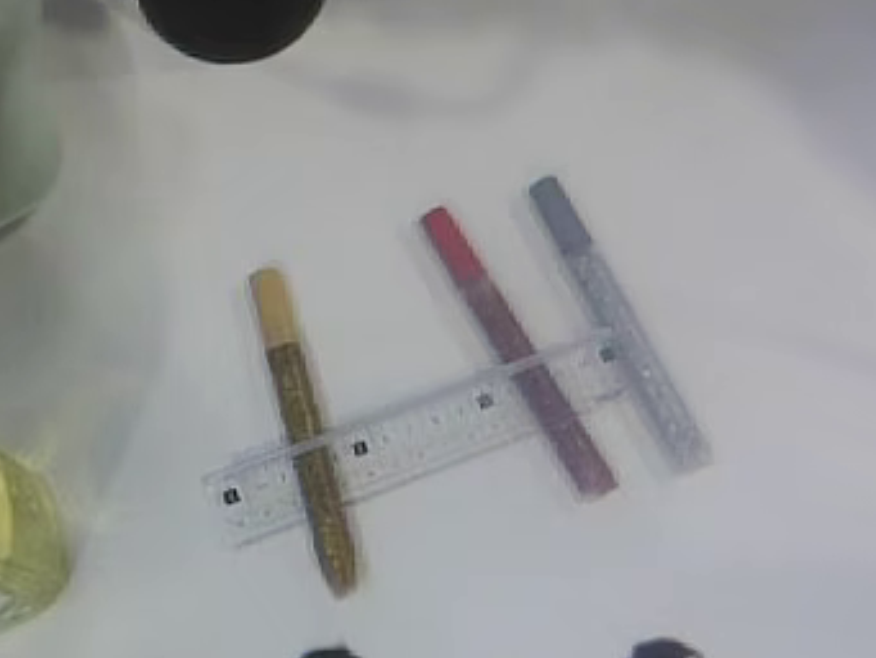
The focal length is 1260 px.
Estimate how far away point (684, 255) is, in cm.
50.1
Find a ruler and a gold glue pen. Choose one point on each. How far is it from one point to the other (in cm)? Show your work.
Ruler: at (425, 433), depth ~ 47.8 cm
Gold glue pen: at (276, 314), depth ~ 48.6 cm
Offset across the image ~ 7.3 cm
Depth offset = 48.6 - 47.8 = 0.8 cm
Straight-line distance = sqrt(offset across the image**2 + depth offset**2) = sqrt(7.3**2 + 0.8**2) = 7.3 cm
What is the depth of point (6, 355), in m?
0.490
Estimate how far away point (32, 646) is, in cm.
46.1
